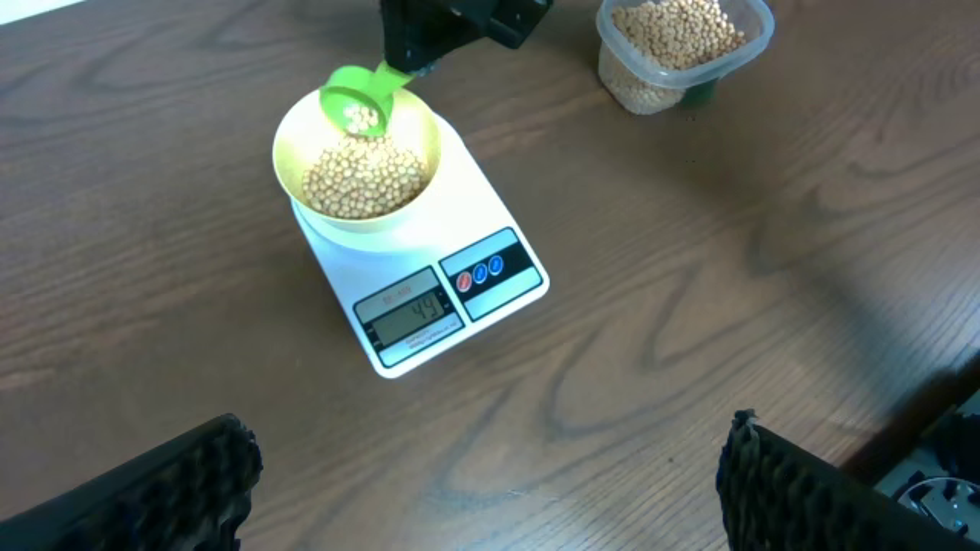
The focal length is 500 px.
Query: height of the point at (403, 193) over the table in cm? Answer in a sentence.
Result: It's 5.0 cm up.
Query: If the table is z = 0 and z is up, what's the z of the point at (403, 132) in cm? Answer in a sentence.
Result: Its height is 5.2 cm.
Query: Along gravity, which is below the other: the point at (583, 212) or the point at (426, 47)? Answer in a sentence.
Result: It's the point at (583, 212).
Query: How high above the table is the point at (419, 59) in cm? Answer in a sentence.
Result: Its height is 18.0 cm.
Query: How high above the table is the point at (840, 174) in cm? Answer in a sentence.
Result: Its height is 0.0 cm.
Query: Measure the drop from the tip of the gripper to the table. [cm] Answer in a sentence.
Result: The tips are 27.6 cm up.
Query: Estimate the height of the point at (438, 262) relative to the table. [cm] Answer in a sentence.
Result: It's 2.0 cm up.
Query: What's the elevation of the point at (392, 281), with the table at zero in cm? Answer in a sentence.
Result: Its height is 2.1 cm.
